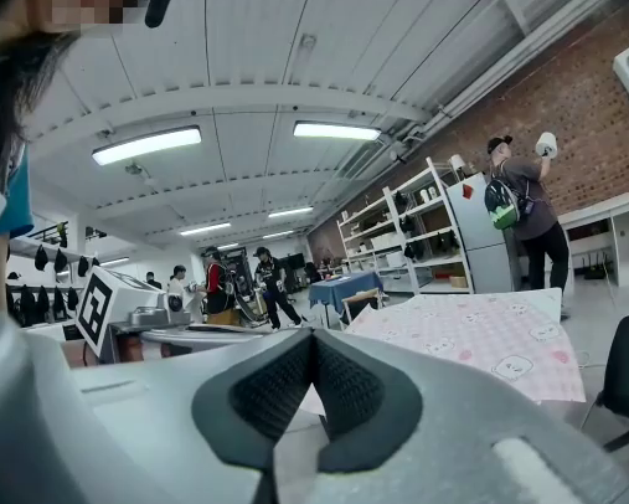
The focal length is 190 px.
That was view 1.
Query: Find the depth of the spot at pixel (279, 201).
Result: ~15.6 feet.
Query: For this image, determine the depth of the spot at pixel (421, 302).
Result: ~2.9 feet.
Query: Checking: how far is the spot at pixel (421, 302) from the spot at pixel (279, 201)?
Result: ~14.6 feet.
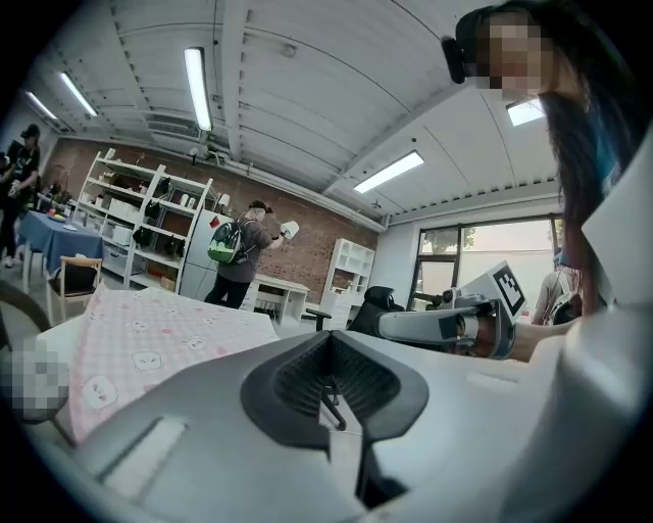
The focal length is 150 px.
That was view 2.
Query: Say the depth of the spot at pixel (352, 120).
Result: ~4.9 feet.
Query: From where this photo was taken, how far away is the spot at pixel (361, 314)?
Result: ~4.4 feet.
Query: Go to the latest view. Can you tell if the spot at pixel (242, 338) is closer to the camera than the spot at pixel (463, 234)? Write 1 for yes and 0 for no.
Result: 1
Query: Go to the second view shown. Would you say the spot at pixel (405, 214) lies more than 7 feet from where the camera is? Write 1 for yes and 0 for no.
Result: 1
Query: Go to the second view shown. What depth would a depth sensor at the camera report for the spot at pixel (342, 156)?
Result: ~7.2 feet.
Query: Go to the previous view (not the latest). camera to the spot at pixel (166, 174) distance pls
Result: ~7.6 feet.
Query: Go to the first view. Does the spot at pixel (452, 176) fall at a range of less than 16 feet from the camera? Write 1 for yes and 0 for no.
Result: 1
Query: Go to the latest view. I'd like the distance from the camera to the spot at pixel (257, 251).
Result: ~5.3 feet.
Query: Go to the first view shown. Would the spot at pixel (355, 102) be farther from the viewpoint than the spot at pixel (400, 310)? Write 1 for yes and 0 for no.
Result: 1
